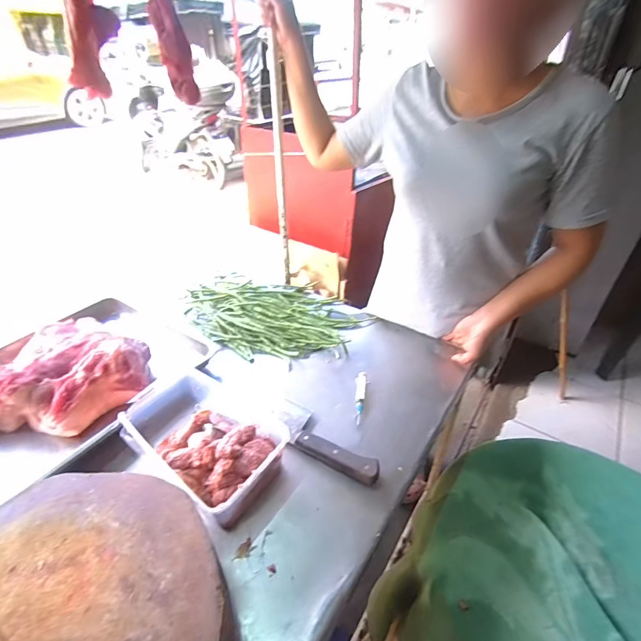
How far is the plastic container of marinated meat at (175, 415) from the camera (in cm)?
57.2
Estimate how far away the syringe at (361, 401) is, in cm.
69.5
